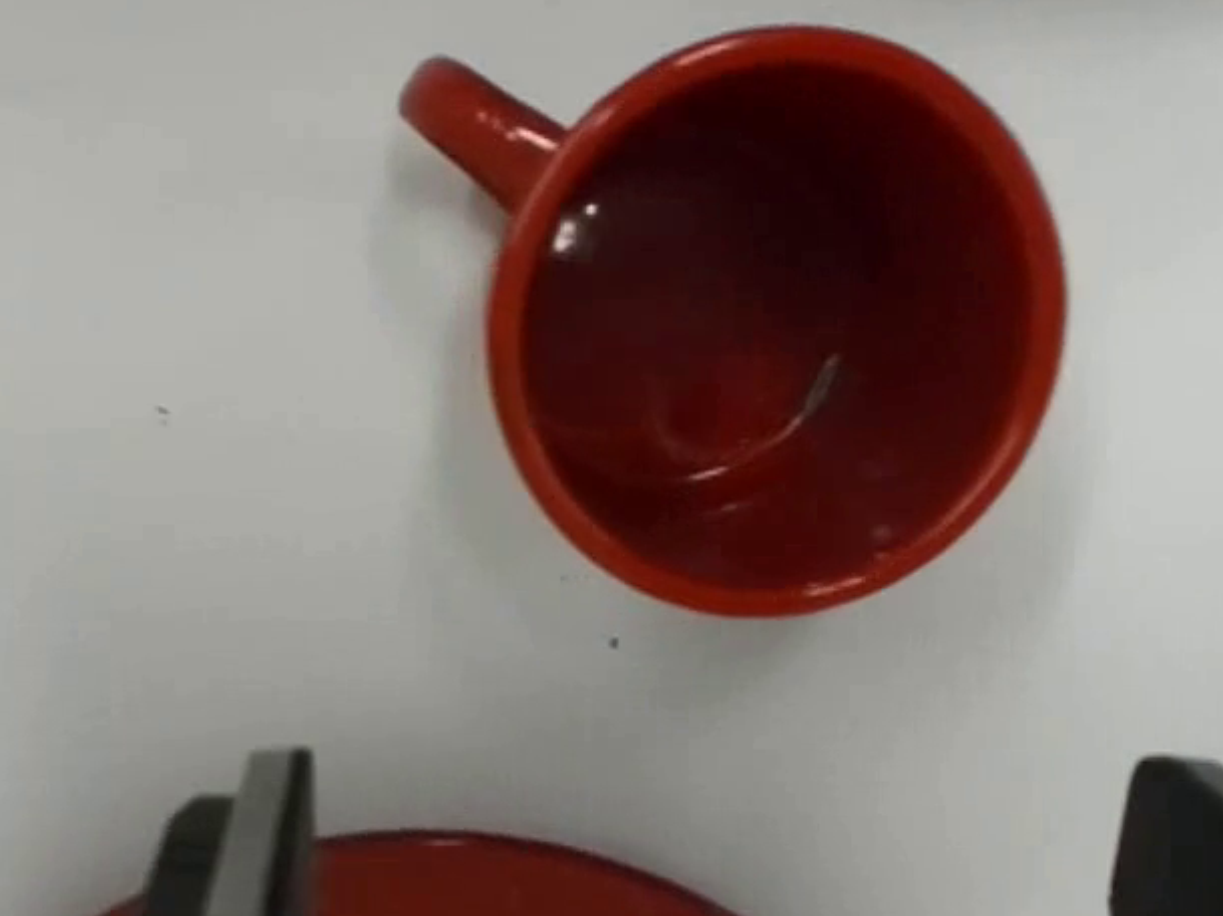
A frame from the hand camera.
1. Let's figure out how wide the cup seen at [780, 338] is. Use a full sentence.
The real width of the cup seen at [780, 338] is roughly 9.0 cm.
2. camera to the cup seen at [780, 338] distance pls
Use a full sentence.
From the viewpoint of this photo, the cup seen at [780, 338] is 30.6 cm away.
